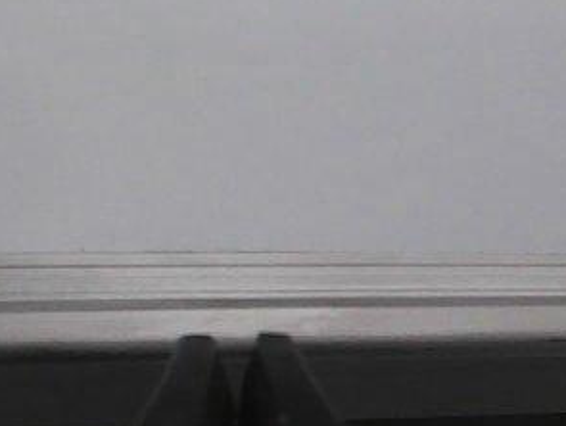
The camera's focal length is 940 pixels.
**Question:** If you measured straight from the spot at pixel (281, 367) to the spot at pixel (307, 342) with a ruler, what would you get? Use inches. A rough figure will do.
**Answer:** 4 inches.

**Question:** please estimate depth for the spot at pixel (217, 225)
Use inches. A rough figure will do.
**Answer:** 9 inches.

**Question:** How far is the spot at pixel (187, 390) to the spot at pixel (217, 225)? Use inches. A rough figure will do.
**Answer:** 5 inches.

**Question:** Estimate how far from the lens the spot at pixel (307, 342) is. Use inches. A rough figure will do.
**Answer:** 8 inches.

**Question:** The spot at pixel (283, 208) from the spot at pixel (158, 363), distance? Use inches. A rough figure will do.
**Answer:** 2 inches.

